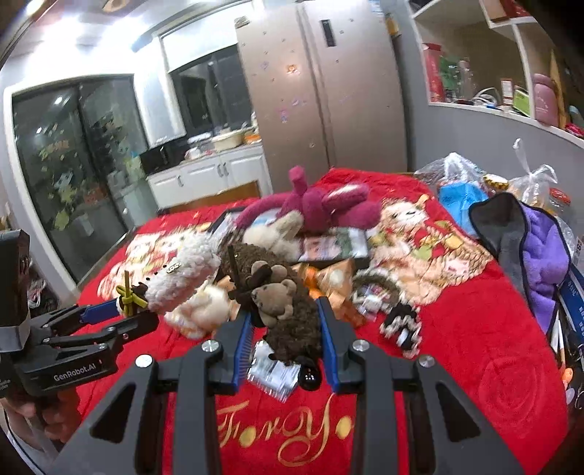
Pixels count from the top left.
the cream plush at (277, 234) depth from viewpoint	13.3 inches
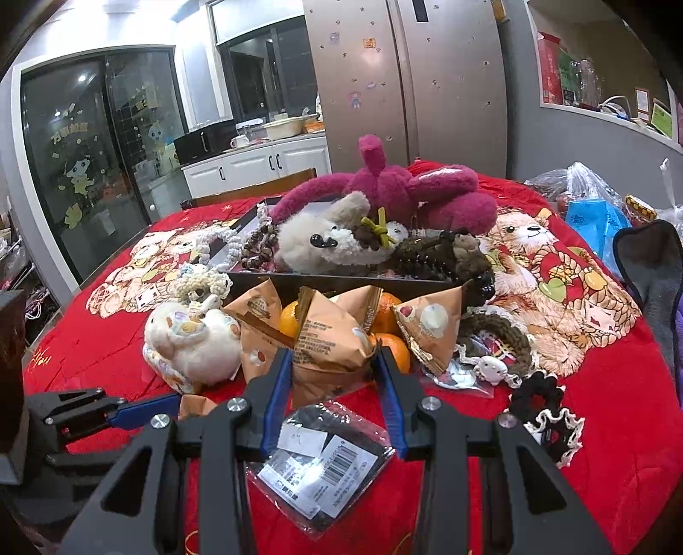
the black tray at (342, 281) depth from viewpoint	8.3 inches
